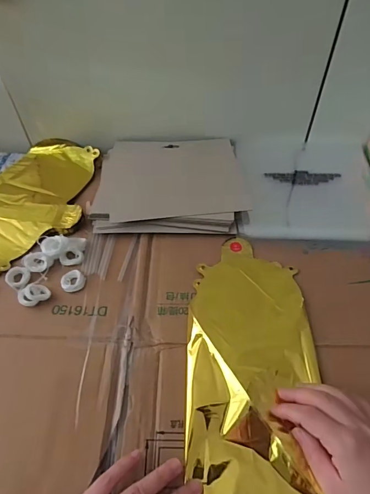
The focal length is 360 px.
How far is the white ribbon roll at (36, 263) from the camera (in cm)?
44.8
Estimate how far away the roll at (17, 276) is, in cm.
43.5
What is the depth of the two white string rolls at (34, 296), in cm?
42.2
